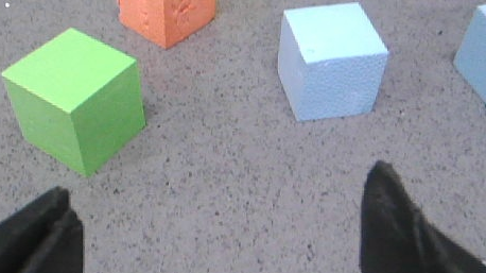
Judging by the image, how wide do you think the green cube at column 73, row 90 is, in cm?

9

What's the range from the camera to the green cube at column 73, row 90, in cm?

32

